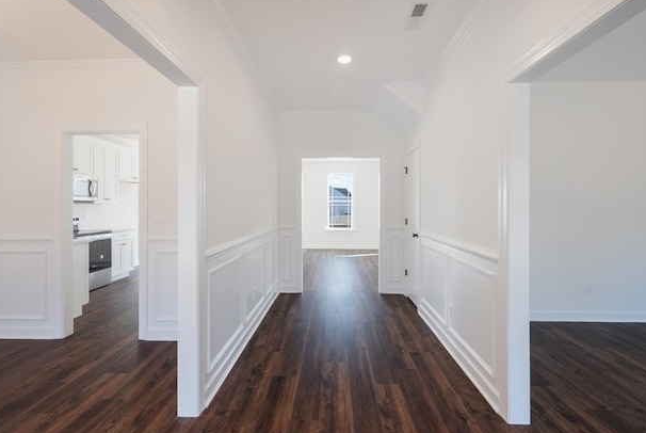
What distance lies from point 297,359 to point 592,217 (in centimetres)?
357

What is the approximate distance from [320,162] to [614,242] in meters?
7.23

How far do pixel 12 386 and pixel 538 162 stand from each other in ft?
17.1

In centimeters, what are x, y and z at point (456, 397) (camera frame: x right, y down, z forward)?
(93, 125, 212)

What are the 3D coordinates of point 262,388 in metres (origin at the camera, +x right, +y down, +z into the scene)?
(-0.43, 1.24, 2.23)

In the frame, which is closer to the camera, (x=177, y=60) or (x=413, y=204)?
(x=177, y=60)

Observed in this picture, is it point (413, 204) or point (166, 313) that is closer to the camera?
point (166, 313)

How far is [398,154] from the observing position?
15.4 ft

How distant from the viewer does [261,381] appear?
2.33m

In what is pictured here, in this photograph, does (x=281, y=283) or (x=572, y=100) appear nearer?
(x=572, y=100)

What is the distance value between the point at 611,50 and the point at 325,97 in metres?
2.88

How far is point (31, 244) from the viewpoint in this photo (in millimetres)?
3147

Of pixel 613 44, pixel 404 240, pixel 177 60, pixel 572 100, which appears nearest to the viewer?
pixel 177 60

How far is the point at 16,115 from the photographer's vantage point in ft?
10.3

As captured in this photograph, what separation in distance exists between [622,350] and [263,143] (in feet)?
13.9

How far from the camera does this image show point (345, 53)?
290cm

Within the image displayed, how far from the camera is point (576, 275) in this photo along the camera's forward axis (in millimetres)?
3448

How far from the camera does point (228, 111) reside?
2.55 metres

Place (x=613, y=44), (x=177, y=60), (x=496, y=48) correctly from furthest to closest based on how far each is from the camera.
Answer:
1. (x=613, y=44)
2. (x=496, y=48)
3. (x=177, y=60)

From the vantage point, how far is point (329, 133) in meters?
4.76

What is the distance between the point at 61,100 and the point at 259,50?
6.92ft

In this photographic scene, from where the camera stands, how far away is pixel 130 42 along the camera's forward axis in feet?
4.81

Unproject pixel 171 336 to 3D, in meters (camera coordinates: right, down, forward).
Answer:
(-1.51, 1.19, 3.09)
